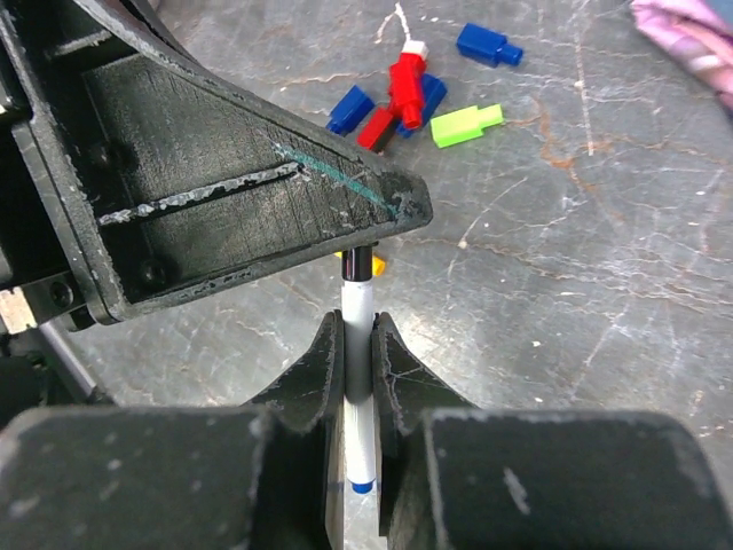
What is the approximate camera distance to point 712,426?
0.179 m

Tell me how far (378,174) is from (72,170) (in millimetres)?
68

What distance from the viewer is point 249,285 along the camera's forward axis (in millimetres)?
285

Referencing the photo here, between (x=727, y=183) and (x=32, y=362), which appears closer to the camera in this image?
(x=727, y=183)

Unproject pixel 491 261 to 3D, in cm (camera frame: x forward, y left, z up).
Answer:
(22.2, -6.2, 0.7)

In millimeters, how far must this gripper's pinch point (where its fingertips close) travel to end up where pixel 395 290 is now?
95

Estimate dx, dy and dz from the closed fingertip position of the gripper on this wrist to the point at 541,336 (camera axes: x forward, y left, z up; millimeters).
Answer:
(60, -84, -11)

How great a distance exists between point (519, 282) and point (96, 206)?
0.179 m

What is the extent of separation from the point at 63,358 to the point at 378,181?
1.178 feet

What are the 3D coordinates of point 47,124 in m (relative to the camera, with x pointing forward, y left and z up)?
(0.093, 0.067, 0.032)

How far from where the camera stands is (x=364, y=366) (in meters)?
0.098

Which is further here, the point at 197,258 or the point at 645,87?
the point at 645,87

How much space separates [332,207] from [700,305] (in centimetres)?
16.7

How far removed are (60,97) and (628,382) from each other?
8.72 inches

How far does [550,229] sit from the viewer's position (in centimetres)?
21.2

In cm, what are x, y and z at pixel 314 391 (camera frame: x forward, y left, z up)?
(8.4, 1.0, -2.1)

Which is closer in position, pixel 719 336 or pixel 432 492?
pixel 432 492

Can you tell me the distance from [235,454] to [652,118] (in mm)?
230

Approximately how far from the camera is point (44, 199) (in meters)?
0.097

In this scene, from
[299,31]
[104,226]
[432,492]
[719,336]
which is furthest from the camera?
[299,31]

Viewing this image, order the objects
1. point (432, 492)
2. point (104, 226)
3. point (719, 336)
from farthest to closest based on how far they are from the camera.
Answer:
point (719, 336) > point (104, 226) > point (432, 492)

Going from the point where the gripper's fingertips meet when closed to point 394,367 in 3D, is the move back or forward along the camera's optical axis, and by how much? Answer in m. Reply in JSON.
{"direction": "back", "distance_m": 0.053}

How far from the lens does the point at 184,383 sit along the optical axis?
0.991 feet

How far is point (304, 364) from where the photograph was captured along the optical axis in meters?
0.099

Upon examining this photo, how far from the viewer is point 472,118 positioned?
0.221m

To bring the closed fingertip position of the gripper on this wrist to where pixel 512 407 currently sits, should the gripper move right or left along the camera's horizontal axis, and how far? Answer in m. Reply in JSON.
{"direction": "right", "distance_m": 0.071}

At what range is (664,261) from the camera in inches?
7.51
